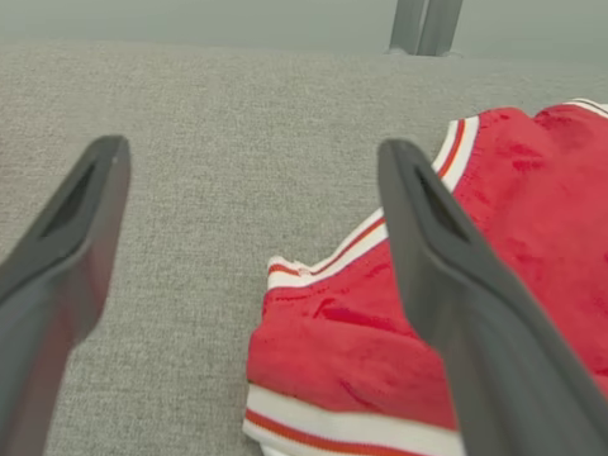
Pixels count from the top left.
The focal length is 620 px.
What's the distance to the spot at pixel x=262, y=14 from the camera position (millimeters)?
approx. 697 millimeters
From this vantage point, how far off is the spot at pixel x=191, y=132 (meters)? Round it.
approx. 0.32 meters
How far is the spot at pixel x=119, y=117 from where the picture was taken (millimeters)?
approx. 328 millimeters
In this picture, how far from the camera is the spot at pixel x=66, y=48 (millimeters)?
approx. 405 millimeters
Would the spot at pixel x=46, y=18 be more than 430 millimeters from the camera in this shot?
yep
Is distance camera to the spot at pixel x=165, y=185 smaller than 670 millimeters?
yep
